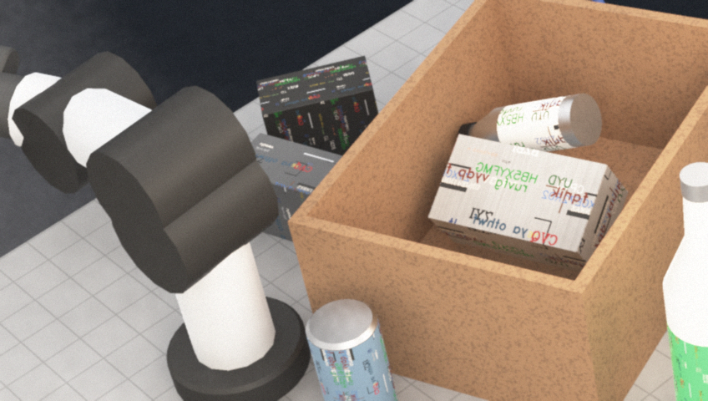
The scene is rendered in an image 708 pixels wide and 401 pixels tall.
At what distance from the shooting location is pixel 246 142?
173.4 centimetres

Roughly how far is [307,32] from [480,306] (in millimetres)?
2145

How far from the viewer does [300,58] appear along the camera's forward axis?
12.259 feet

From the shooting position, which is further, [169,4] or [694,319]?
[169,4]

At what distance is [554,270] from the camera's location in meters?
1.909

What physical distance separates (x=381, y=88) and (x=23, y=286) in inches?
18.46

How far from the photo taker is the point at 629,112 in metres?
2.014

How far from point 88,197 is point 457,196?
1.715m

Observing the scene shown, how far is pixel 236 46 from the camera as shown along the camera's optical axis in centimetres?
381.3

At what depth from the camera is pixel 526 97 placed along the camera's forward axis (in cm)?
207.9

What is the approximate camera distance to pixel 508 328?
1.708 m

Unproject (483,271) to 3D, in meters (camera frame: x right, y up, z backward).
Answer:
(0.113, -0.062, -1.677)

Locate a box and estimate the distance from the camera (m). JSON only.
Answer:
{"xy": [320, 104], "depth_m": 2.069}

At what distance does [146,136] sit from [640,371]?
50.2 cm

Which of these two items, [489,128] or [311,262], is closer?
[311,262]

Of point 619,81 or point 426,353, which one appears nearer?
point 426,353

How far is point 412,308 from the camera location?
69.39 inches

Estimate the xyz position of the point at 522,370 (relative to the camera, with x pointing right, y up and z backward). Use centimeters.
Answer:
(15.1, -15.3, -173.6)
